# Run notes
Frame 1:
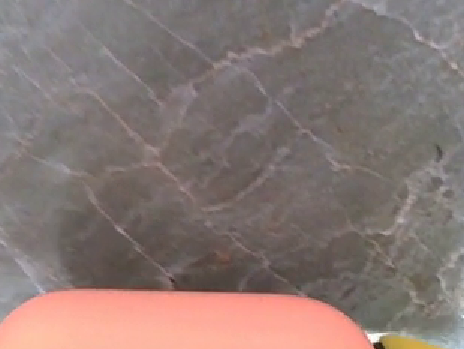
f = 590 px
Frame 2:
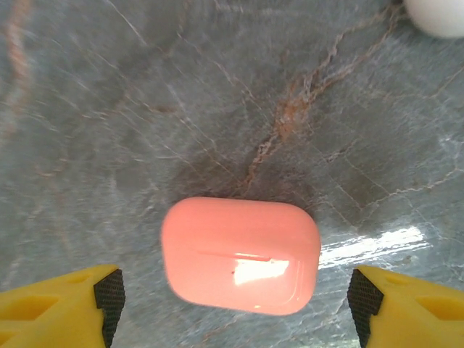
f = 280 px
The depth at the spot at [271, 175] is 11.0 cm.
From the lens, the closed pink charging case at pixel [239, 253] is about 9.9 cm away.
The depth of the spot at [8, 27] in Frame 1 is 9.6 cm.
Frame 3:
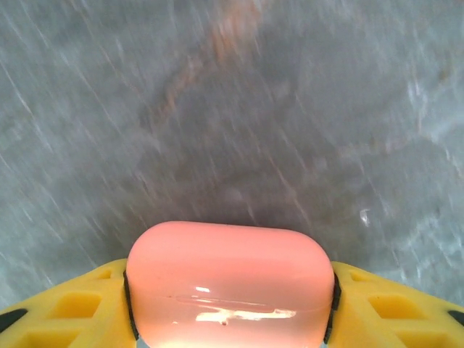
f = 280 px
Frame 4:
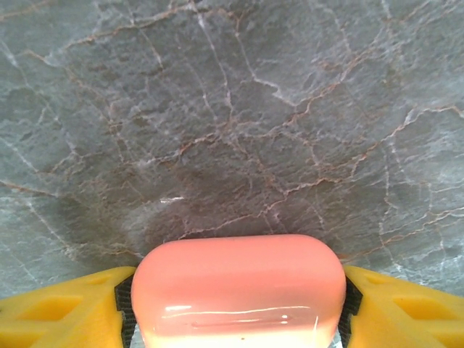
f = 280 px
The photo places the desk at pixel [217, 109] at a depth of 6.9 cm.
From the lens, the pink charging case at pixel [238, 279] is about 7.2 cm away.
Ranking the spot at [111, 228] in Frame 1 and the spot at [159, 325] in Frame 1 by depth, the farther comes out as the spot at [111, 228] in Frame 1.
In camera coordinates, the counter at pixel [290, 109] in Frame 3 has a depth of 7.9 cm.
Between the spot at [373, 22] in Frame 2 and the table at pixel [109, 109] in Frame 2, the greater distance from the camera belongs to the table at pixel [109, 109] in Frame 2.
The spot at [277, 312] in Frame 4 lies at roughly 7.3 cm from the camera.
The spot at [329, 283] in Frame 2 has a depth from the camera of 11.9 cm.
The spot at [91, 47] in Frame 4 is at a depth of 6.1 cm.
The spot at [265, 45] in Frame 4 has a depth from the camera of 6.3 cm.
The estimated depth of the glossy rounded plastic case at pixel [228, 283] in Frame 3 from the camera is 7.1 cm.
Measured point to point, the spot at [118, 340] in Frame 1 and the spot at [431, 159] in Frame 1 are 5.6 cm apart.
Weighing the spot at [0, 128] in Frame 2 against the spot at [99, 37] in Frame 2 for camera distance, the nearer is the spot at [99, 37] in Frame 2.
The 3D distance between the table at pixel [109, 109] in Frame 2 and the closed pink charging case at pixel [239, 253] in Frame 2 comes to 7.7 cm.
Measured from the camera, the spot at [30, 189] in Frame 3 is 9.0 cm away.
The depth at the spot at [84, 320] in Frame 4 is 6.1 cm.
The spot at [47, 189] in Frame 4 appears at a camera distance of 7.6 cm.
